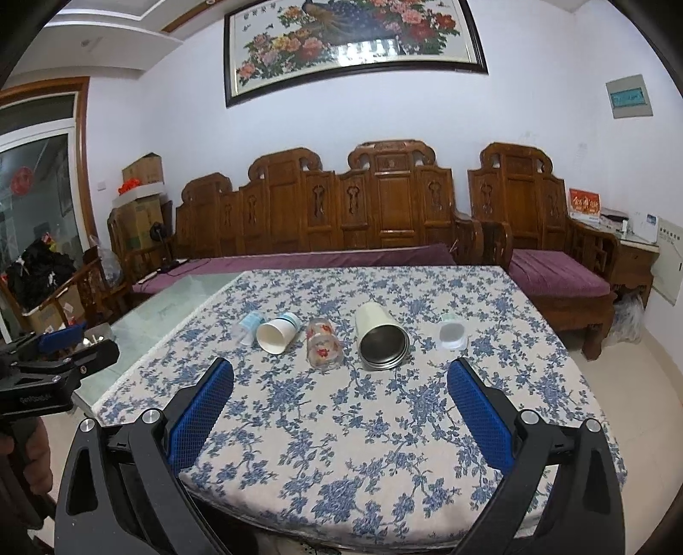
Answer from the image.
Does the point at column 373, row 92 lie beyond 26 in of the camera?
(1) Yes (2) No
1
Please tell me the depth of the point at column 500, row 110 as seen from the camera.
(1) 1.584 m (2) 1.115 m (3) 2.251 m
2
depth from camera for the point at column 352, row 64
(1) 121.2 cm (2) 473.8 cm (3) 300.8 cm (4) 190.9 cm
1
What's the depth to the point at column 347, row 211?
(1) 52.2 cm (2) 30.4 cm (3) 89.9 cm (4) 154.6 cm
4
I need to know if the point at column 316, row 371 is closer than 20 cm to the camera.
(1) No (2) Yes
1
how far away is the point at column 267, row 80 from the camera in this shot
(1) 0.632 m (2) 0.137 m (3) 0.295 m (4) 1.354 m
4
